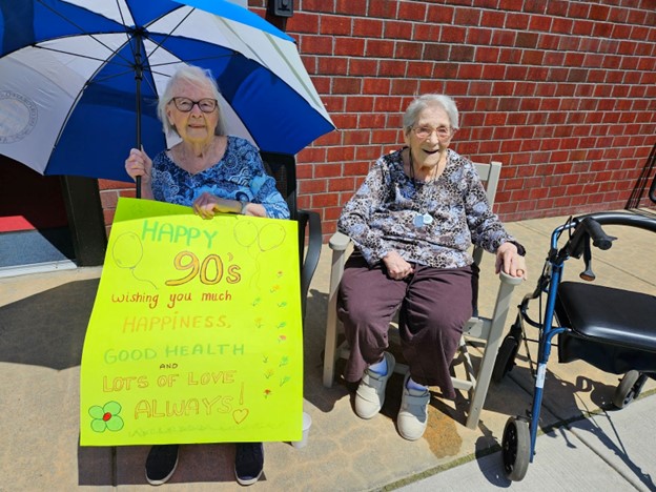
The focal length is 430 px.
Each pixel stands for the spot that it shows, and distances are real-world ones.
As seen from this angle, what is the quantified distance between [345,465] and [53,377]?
1555mm

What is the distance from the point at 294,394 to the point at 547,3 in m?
4.04

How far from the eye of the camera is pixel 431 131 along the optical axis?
6.52 feet

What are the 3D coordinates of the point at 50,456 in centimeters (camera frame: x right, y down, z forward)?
(-116, 88, 182)

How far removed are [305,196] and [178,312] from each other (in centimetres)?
216

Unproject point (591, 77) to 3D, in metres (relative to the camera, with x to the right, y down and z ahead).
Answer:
(2.63, -1.69, 4.34)

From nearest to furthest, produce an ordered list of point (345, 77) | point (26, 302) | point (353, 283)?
point (353, 283), point (26, 302), point (345, 77)

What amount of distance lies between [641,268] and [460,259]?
9.06ft

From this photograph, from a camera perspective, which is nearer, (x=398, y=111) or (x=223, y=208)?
(x=223, y=208)

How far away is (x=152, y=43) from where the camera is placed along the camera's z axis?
6.02 feet

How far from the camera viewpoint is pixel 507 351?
2.26m

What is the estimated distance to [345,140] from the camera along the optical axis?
11.8 feet

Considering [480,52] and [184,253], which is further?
[480,52]

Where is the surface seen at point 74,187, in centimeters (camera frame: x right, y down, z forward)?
(-174, -40, 298)

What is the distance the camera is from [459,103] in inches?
154

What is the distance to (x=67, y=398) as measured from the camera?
2111mm

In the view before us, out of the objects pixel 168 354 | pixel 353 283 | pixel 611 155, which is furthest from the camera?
pixel 611 155

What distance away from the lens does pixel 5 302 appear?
9.14 feet

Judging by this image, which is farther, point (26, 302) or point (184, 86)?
point (26, 302)

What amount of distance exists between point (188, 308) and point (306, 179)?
2137 mm

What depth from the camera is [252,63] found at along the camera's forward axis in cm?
187

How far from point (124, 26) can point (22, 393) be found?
1778mm

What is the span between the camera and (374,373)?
6.82 ft
